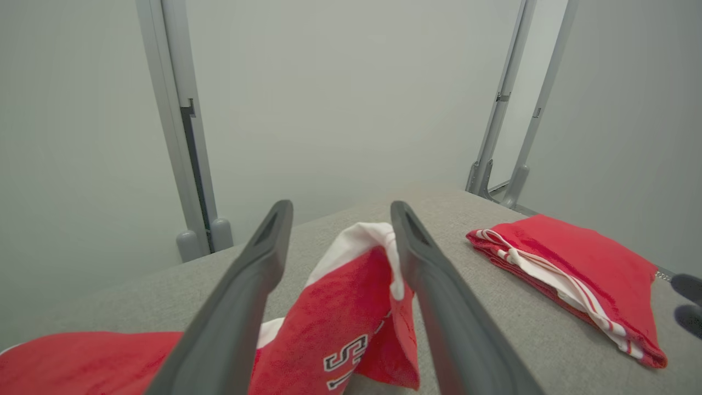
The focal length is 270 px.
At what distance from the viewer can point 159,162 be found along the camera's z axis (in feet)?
1.542

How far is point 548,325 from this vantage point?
0.820 feet

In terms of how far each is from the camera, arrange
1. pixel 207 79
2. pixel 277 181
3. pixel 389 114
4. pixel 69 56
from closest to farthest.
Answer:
pixel 69 56, pixel 207 79, pixel 277 181, pixel 389 114

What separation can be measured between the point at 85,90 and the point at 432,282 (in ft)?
1.777

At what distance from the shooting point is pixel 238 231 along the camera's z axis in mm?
627

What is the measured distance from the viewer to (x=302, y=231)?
38.6 centimetres

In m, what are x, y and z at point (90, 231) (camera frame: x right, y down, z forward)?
(-0.445, 0.071, 0.443)

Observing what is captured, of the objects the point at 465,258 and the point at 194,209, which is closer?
the point at 465,258

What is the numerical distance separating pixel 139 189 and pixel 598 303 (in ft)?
2.149

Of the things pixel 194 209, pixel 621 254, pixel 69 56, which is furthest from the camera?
pixel 194 209

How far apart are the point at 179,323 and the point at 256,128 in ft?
1.348

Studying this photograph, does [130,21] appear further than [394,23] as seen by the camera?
No

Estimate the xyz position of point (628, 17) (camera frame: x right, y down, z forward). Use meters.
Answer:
(0.765, -0.478, 0.693)

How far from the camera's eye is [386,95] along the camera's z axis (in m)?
0.728

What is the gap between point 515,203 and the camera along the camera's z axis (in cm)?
110.6

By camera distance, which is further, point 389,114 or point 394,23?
point 389,114

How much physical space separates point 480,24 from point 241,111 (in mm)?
769

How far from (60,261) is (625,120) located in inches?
54.12

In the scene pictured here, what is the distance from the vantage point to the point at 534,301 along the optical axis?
27.6cm

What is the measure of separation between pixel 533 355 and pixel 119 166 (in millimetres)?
607

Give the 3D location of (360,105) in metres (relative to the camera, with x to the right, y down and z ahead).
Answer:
(0.023, -0.217, 0.687)

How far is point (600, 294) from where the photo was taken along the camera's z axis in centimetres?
25.8

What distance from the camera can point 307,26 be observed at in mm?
543
